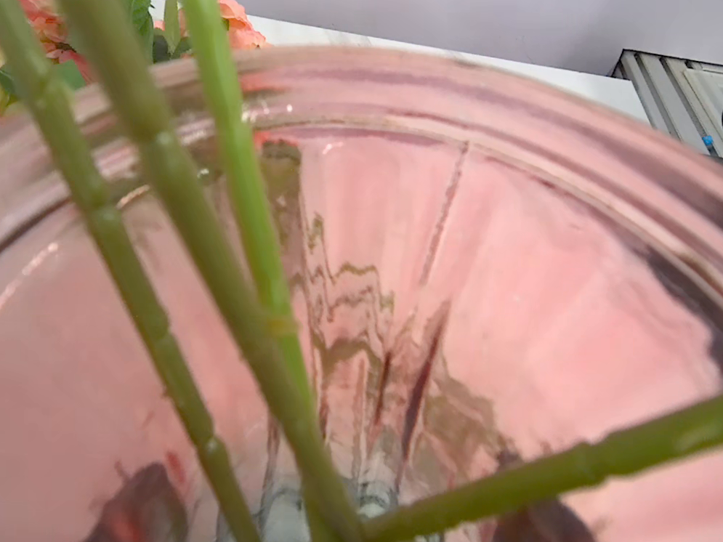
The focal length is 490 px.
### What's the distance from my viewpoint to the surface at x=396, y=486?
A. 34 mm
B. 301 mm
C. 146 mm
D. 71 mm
C

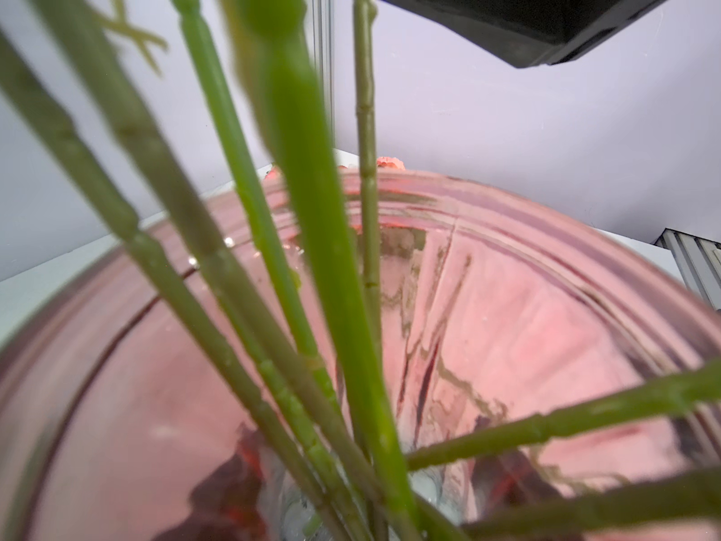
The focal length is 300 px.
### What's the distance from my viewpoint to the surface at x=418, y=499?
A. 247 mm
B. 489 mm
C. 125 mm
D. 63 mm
D

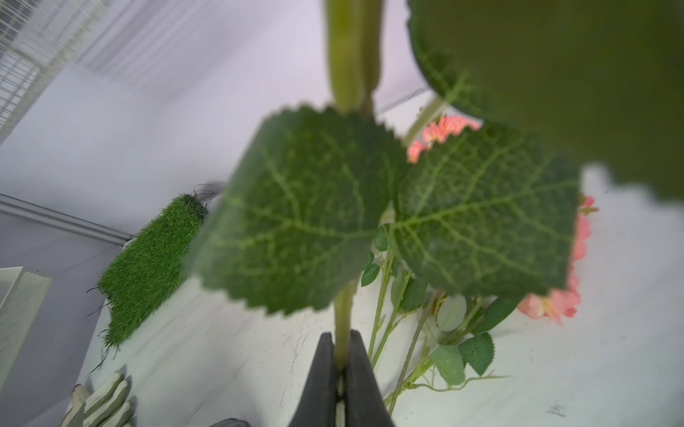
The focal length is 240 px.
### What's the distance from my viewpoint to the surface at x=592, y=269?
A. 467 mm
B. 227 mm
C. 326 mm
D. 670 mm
B

